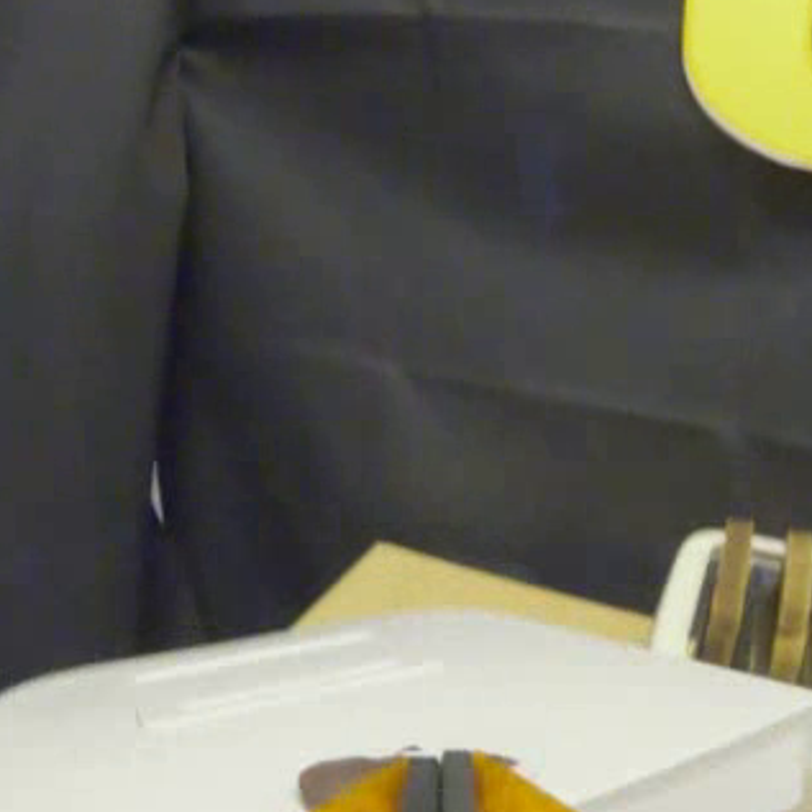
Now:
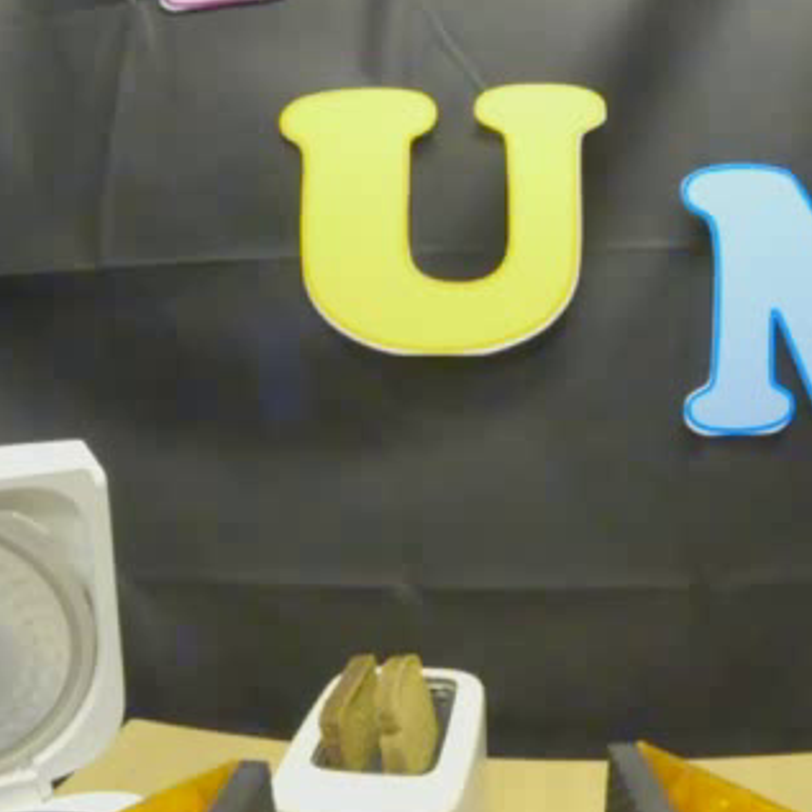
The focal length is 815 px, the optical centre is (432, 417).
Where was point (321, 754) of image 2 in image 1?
[699, 646]
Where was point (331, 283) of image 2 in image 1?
[715, 69]
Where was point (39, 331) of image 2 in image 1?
[339, 88]
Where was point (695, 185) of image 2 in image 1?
out of view
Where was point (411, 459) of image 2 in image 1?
[781, 294]
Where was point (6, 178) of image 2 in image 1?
out of view
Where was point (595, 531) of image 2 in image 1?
out of view
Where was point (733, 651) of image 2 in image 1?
out of view
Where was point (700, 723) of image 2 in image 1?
out of view
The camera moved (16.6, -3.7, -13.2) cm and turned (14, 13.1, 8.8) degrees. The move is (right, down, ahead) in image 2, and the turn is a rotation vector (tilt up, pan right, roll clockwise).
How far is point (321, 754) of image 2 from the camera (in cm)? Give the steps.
Match in image 1: (699, 646)
Lens distortion: too large to triangulate
Estimated depth ≈ 56.8 cm
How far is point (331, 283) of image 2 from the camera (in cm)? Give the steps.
Match in image 1: (715, 69)
Lens distortion: too large to triangulate
Estimated depth ≈ 87.9 cm
